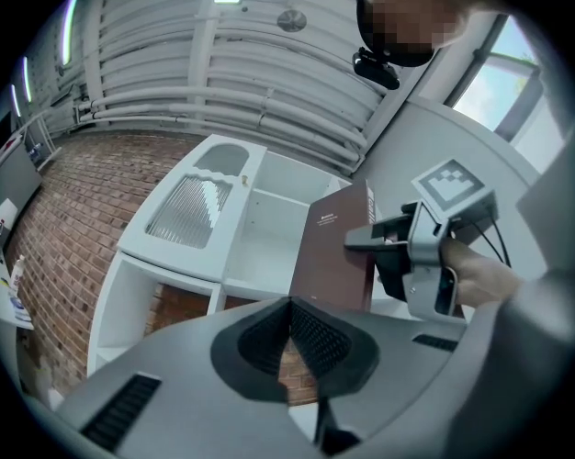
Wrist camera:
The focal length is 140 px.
- How far back from the lens is the surface at (x=244, y=236)? Roughly is fine.
- 62 centimetres
- Quick one: depth of the surface at (x=400, y=218)? Roughly is fine.
- 14 centimetres
- depth from camera for the surface at (x=186, y=174)
Roughly is fine.
- 39 centimetres
- From where this photo was taken, how far away is the surface at (x=174, y=179)? Roughly is fine.
- 36 centimetres
